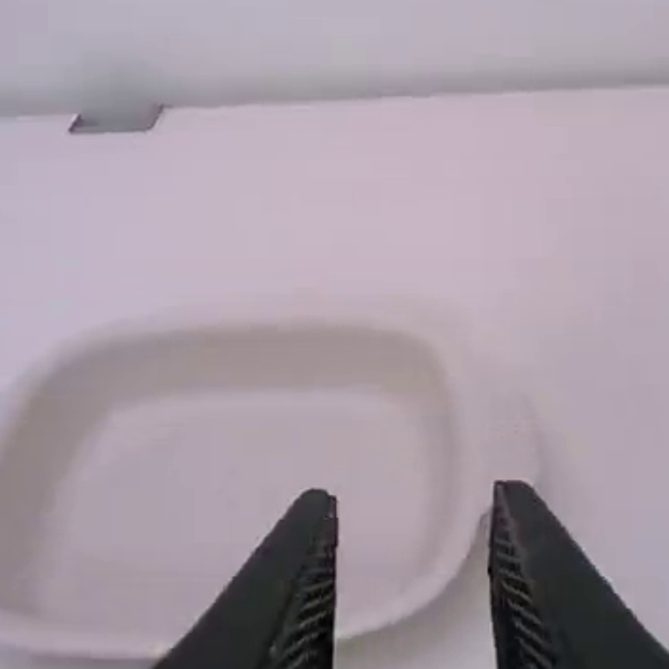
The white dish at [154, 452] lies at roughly 328 millimetres from the camera.
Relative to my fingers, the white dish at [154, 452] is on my left.
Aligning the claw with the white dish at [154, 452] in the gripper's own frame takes 117 millimetres to the left and 150 millimetres down.
